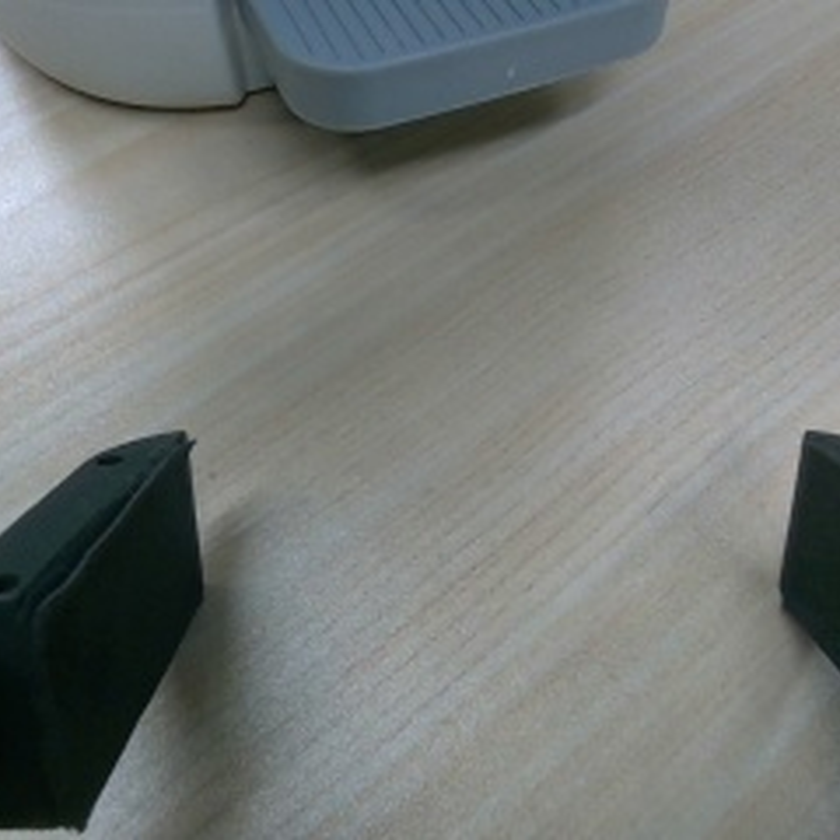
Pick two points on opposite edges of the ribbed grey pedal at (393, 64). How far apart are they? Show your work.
Actual span ~ 5.3 cm
Edge pixels: (267, 64), (600, 64)
Apparent span = 600 - 267 = 333 px
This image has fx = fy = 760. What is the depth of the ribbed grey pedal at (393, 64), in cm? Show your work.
Depth = focal length * actual span / apparent span = 760 * 5.3 / 333 = 12.1 cm
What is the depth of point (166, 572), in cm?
7.9
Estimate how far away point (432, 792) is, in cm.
9.0
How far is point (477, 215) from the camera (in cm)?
13.5
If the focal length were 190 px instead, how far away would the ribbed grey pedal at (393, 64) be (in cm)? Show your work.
Depth = focal length * actual span / apparent span = 190 * 5.3 / 333 = 3.0 cm
